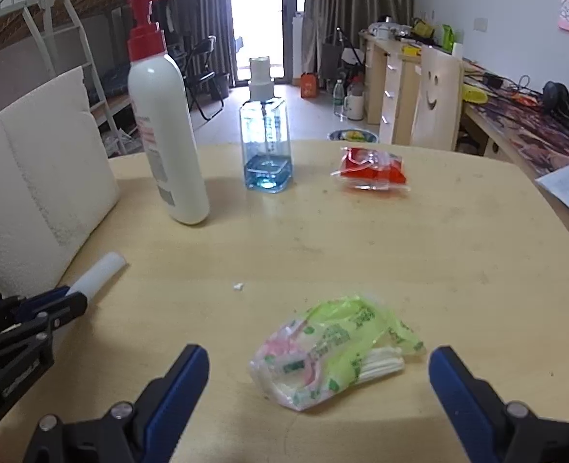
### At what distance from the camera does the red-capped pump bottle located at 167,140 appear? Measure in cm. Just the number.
19.5

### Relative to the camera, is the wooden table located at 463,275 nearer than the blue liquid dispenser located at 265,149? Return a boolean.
true

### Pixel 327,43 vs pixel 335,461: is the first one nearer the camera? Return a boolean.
false

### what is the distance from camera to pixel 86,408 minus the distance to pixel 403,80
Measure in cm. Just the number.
-106.0

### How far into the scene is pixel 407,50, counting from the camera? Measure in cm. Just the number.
114.7

